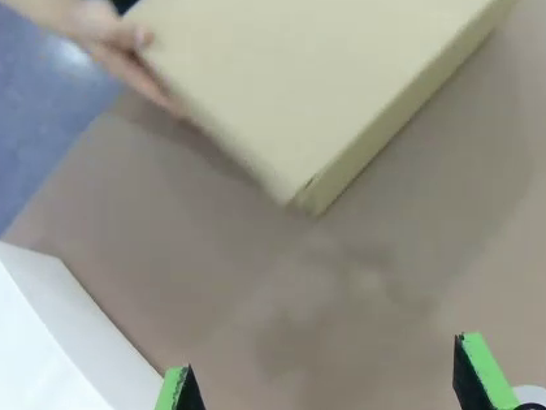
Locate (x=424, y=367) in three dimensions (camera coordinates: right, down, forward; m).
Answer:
(0.144, 0.157, 0.420)

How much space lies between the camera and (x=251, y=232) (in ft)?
1.54

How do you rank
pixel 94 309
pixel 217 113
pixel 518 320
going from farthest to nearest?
pixel 94 309, pixel 518 320, pixel 217 113

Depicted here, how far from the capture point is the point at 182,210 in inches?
19.09

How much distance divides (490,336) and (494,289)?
0.05m

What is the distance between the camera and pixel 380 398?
422mm

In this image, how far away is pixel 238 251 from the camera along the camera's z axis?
468 millimetres

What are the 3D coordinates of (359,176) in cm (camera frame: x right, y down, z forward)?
(8.5, -2.8, 46.2)

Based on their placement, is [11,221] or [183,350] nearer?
[183,350]

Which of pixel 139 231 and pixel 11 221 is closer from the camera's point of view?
pixel 139 231

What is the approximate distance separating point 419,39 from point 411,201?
17.3 cm

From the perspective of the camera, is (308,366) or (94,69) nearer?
(308,366)

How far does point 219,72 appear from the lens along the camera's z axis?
0.34 meters

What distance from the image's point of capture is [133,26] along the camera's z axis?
0.35 m

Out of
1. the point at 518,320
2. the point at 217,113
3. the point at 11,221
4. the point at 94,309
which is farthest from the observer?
the point at 11,221

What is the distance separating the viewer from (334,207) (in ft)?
1.51

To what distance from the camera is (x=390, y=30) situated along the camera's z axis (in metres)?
0.33

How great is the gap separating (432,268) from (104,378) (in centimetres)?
31.4

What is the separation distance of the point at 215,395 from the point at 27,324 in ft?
0.75

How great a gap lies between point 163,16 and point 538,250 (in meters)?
0.41

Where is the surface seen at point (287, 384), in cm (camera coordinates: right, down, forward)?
(1.2, 17.5, 43.8)

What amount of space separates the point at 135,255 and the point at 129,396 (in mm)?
165

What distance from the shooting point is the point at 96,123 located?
0.52 m
